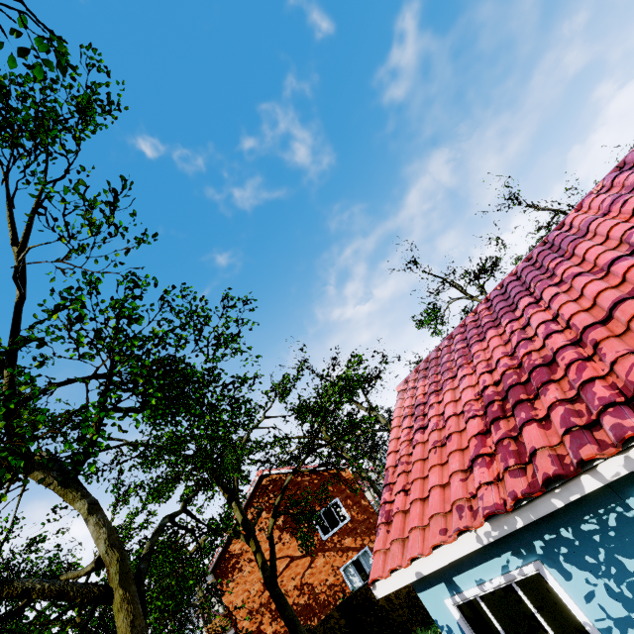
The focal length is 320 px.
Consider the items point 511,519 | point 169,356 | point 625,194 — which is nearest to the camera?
point 511,519

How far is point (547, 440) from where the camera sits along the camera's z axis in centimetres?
437

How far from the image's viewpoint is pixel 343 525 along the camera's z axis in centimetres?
1931

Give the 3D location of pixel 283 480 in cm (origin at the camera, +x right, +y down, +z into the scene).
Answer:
(-219, 1084, 2095)

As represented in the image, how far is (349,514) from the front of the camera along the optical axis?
1955cm

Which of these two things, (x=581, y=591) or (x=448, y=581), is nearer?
(x=581, y=591)

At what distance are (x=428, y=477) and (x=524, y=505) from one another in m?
2.36

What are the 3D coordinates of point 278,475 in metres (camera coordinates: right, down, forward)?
(-2.54, 10.60, 21.14)

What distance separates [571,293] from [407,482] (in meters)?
5.01

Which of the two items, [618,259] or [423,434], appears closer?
[618,259]

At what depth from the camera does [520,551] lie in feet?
15.6

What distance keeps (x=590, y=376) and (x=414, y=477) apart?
379 cm

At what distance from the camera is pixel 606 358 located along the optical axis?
4.28m

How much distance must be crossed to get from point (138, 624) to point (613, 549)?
306 inches

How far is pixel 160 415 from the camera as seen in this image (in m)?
8.48

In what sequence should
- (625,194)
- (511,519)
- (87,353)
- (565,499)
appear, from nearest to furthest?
(565,499), (511,519), (87,353), (625,194)

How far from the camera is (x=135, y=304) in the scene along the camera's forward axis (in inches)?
197

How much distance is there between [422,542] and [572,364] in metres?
3.74

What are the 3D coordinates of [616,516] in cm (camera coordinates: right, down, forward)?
(381, 254, 403)

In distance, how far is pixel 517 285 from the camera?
803 centimetres

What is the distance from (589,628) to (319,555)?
17937mm

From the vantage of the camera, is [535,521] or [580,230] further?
[580,230]

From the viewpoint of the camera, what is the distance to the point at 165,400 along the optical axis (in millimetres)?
8852
